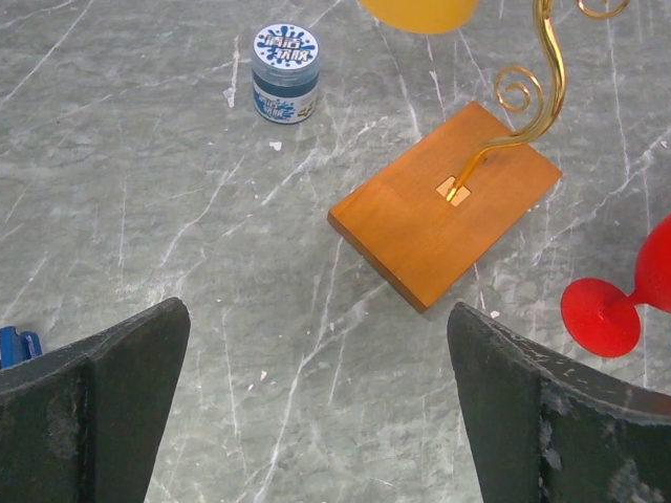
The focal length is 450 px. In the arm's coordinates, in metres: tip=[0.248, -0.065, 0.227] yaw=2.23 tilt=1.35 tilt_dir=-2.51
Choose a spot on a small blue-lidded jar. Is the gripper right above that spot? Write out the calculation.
Small blue-lidded jar: pixel (285, 63)
Spot straight below the gripper: (289, 404)
Error right in the image ~ -0.023 m
Error up in the image ~ 0.279 m
Image right, in the arm's axes = (cos(yaw), sin(yaw)) = (cos(2.23), sin(2.23)) = (-0.612, 0.790)
Image up, in the arm's axes = (-sin(yaw), cos(yaw)) = (-0.790, -0.612)
Move = error right * image right + error up * image up = -0.023 * (-0.612, 0.790) + 0.279 * (-0.790, -0.612) = (-0.206, -0.189) m
New position = tip + move = (0.248, -0.065) + (-0.206, -0.189) = (0.042, -0.254) m
Length of the move = sqrt((-0.206)**2 + (-0.189)**2) = 0.280 m
Lined up (within 0.02 m)? 0.280 >= 0.02, so no
